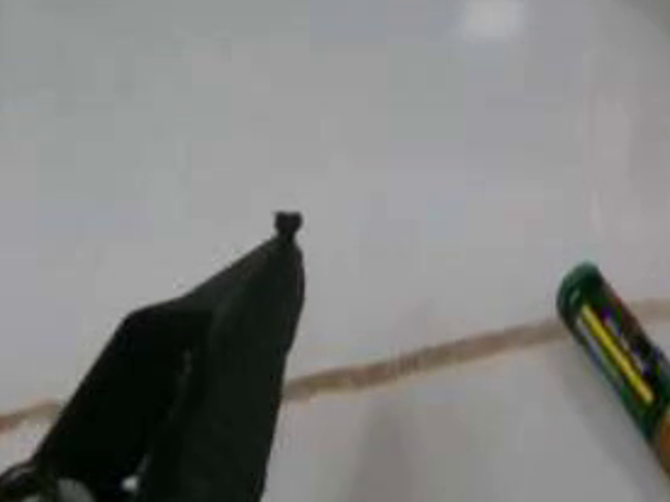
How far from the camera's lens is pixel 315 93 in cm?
20.9

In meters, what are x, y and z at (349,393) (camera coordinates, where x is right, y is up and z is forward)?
(0.003, -0.019, 0.141)

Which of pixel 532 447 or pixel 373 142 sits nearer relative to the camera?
pixel 532 447

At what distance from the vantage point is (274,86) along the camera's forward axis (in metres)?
0.21

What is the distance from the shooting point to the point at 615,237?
153mm

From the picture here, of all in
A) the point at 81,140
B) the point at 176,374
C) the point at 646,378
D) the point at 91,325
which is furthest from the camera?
the point at 81,140

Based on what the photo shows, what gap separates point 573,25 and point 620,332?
0.10 metres

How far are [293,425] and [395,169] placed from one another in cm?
5.9

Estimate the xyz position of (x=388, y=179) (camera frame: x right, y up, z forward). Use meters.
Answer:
(0.013, 0.012, 0.180)

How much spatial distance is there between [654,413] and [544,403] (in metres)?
0.02

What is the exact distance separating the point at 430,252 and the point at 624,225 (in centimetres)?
4.0

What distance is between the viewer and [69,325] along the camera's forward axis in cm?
16.9

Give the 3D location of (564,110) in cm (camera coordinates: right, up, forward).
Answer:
(5.5, 2.5, 18.4)

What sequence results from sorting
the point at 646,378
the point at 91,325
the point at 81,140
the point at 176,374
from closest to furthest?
the point at 176,374, the point at 646,378, the point at 91,325, the point at 81,140

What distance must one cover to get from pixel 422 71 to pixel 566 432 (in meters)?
0.10

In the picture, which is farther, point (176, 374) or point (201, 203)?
point (201, 203)

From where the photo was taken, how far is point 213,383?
9.9 cm

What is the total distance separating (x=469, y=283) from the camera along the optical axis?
15.3 cm

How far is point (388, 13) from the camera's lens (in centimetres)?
23.1

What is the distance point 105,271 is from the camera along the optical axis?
0.18m

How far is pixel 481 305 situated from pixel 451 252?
0.048 ft

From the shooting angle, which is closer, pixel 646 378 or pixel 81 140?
pixel 646 378

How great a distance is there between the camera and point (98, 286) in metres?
0.17
